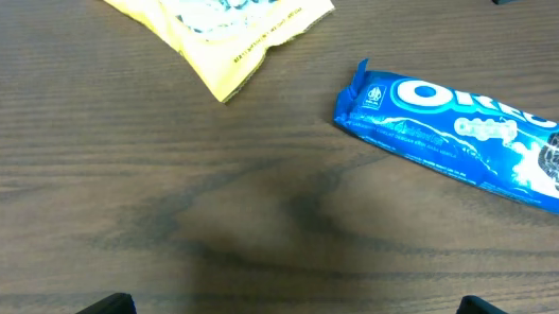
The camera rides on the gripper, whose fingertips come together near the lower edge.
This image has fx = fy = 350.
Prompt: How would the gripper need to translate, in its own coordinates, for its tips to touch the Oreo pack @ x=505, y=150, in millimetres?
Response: right by 113 millimeters; up by 12 millimeters; forward by 101 millimeters

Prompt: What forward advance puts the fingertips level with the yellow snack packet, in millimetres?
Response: 173 millimeters

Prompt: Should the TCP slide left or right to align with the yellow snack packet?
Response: left

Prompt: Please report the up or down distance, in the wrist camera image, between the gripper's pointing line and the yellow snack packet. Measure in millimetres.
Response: up by 67 millimeters

